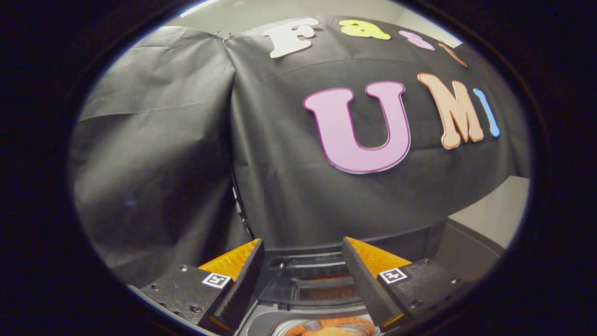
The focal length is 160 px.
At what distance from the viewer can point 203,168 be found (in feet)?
1.127

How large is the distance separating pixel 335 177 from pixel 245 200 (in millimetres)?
269

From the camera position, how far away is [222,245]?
1.129ft

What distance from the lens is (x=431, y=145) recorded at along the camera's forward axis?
342mm

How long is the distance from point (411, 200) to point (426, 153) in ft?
0.561

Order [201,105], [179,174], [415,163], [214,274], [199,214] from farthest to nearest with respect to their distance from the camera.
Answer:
[415,163], [201,105], [199,214], [179,174], [214,274]

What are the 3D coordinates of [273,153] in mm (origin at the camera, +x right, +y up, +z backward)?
(-77, 52, -476)

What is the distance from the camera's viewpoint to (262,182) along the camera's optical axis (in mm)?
424

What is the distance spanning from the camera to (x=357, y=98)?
395mm

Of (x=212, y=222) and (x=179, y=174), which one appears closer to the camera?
(x=179, y=174)

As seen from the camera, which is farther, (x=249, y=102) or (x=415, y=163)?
(x=249, y=102)

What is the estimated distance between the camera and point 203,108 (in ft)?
1.132

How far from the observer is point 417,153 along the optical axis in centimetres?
36.5

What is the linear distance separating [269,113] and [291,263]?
18.46 inches

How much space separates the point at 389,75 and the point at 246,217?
0.668m

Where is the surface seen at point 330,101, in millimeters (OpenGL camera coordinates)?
(93, 225, -420)

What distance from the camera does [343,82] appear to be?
0.396 meters

